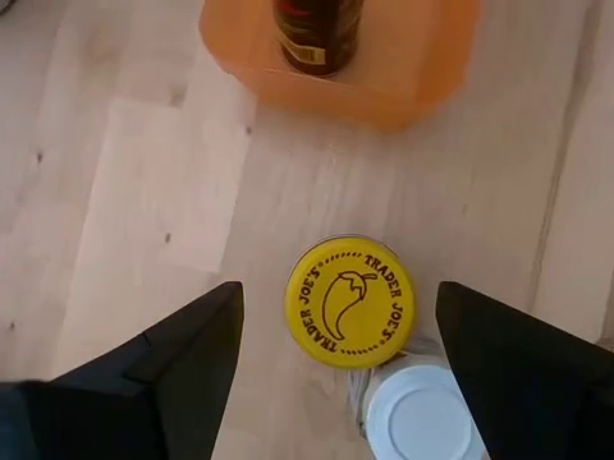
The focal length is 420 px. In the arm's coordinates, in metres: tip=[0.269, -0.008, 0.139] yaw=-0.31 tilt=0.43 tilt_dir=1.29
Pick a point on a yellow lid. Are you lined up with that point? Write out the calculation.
Yellow lid: pixel (349, 303)
Going straight down, the gripper lands at: (330, 295)
Error right in the image ≈ 0.006 m
Error up in the image ≈ -0.003 m
Image right, in the arm's axes = (cos(yaw), sin(yaw)) = (cos(-0.31), sin(-0.31)) = (0.952, -0.305)
Image up, in the arm's axes = (-sin(yaw), cos(yaw)) = (0.305, 0.952)
Move = error right * image right + error up * image up = 0.006 * (0.952, -0.305) + (-0.003) * (0.305, 0.952) = (0.005, -0.005) m
New position = tip + move = (0.269, -0.008) + (0.005, -0.005) = (0.274, -0.013) m
Distance to move = sqrt(0.005^2 + (-0.005)^2) = 0.007 m
Lined up (within 0.02 m)? 0.007 < 0.02, so yes
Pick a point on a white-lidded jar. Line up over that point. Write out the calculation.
White-lidded jar: pixel (422, 409)
Going straight down, the gripper lands at: (330, 295)
Error right in the image ≈ 0.032 m
Error up in the image ≈ -0.041 m
Image right, in the arm's axes = (cos(yaw), sin(yaw)) = (cos(-0.31), sin(-0.31)) = (0.952, -0.305)
Image up, in the arm's axes = (-sin(yaw), cos(yaw)) = (0.305, 0.952)
Move = error right * image right + error up * image up = 0.032 * (0.952, -0.305) + (-0.041) * (0.305, 0.952) = (0.018, -0.049) m
New position = tip + move = (0.269, -0.008) + (0.018, -0.049) = (0.287, -0.057) m
Distance to move = sqrt(0.018^2 + (-0.049)^2) = 0.052 m
Lined up to begin with (within 0.02 m)? 0.052 >= 0.02, so no
